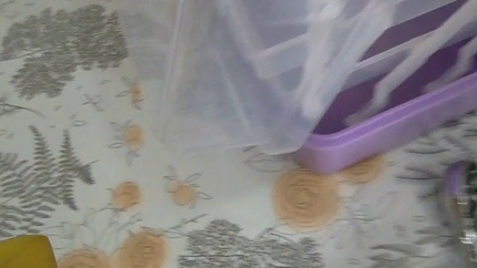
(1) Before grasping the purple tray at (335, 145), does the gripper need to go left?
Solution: no
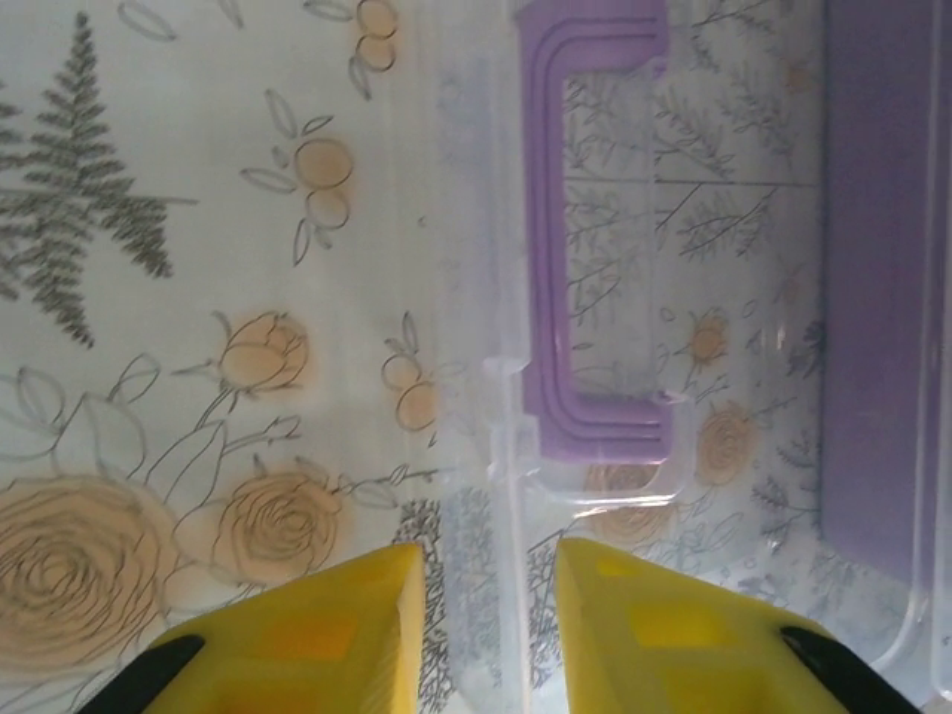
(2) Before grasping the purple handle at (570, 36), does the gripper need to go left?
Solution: no
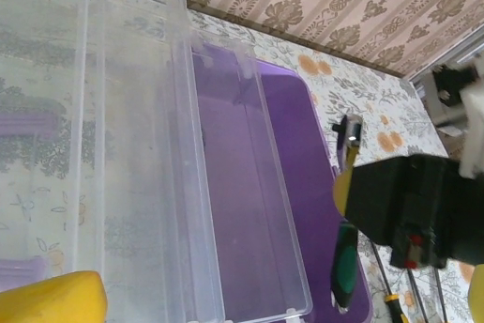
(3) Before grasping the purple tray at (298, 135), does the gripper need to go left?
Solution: no
